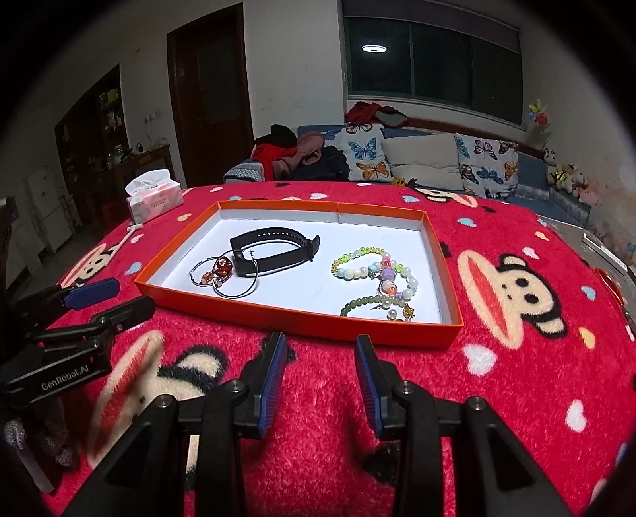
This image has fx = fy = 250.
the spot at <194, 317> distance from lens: 20 cm
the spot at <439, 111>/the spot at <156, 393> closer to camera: The spot at <156, 393>
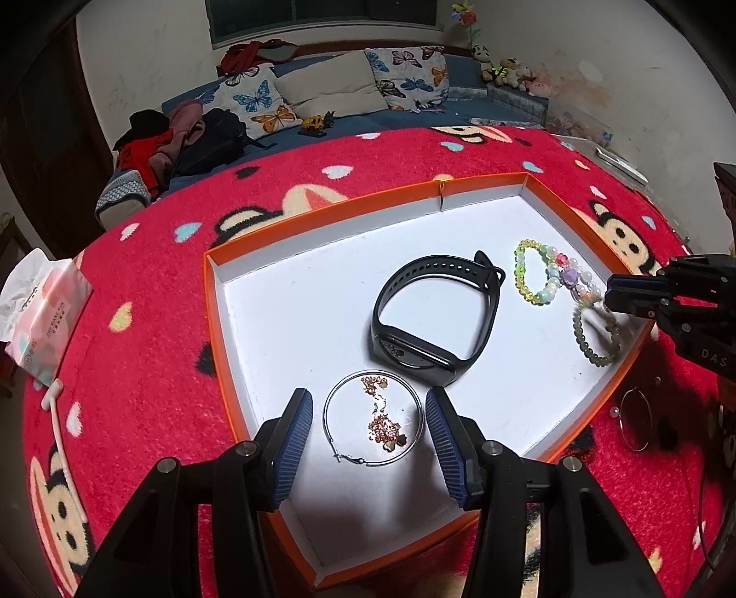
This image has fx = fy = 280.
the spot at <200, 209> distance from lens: 24 cm
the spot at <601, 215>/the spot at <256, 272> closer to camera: The spot at <256, 272>
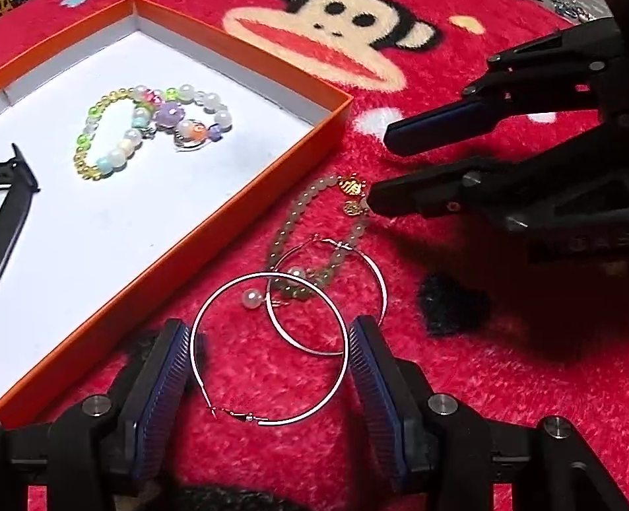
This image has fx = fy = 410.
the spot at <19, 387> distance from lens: 10 cm
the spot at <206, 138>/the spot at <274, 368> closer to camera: The spot at <274, 368>
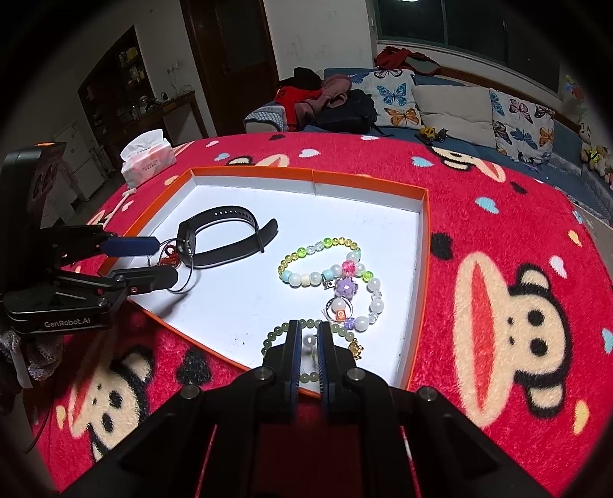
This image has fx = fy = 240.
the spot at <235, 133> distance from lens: 226 cm
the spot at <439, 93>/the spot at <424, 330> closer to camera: The spot at <424, 330>
